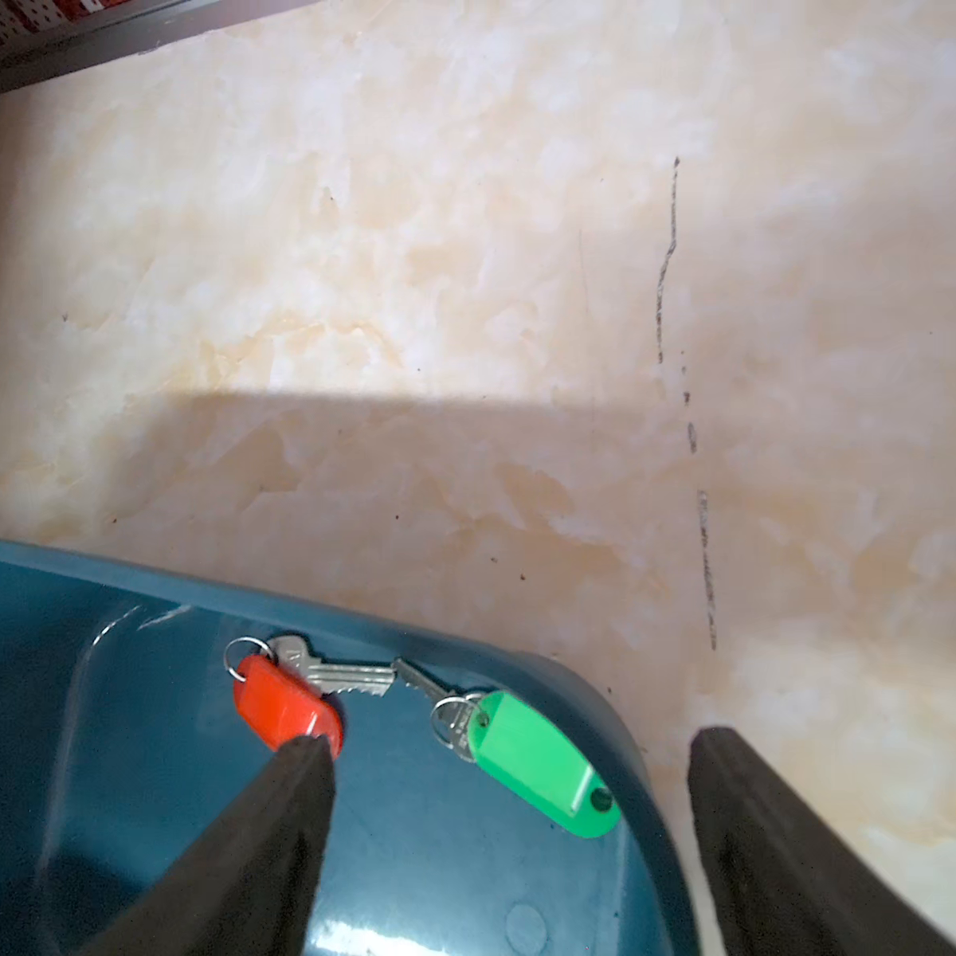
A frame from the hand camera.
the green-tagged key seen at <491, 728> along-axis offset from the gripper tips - 5.0 cm
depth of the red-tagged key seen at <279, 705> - 18.3 cm
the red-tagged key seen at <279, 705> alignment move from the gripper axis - 7.8 cm to the left / 6.1 cm down
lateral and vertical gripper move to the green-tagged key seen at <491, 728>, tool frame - 0.5 cm to the left / 5.1 cm down
